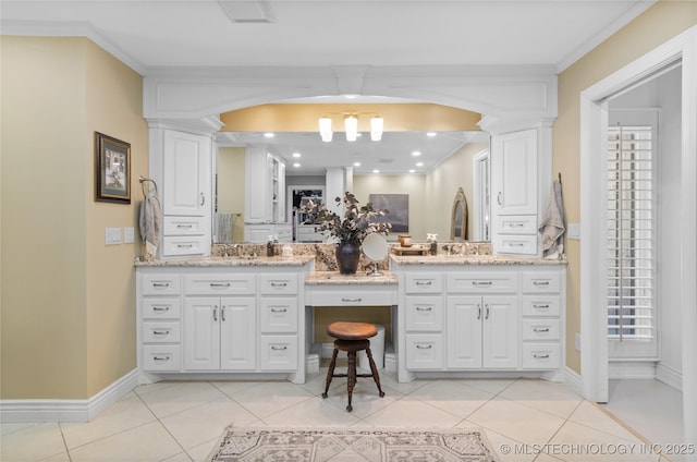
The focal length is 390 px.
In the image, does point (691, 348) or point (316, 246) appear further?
point (316, 246)

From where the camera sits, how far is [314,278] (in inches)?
126

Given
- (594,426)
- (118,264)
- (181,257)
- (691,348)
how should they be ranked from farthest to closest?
(181,257), (118,264), (594,426), (691,348)

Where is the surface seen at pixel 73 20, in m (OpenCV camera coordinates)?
(-1.75, -1.34, 2.47)

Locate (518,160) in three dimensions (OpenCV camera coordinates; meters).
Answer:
(1.48, -0.61, 3.37)

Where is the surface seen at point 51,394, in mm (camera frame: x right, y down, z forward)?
(-1941, 1072, 2541)

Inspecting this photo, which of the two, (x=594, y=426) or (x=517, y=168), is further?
(x=517, y=168)

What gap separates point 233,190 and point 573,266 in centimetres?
296

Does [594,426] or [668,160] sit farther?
[668,160]

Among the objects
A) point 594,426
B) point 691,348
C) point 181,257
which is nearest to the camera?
point 691,348

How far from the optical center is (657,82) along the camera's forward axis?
10.3 feet

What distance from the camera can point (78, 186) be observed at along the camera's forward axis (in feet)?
8.29

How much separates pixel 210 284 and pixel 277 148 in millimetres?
1447

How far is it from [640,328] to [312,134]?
3257mm

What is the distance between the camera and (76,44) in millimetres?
2543

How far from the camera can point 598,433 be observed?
2.34 meters

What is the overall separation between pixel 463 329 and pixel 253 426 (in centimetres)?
169

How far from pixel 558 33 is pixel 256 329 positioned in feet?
10.0

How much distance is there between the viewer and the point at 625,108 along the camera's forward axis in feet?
10.4

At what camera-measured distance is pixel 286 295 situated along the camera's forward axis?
307 centimetres

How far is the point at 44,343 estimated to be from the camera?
8.32 feet

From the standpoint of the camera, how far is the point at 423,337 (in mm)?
3051

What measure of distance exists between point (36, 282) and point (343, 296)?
6.79 feet
